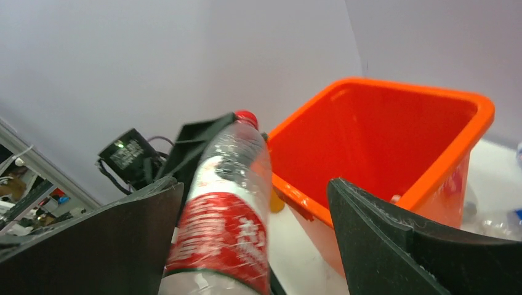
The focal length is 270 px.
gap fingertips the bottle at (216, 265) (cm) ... 4.9
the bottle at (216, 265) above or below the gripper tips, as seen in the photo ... below
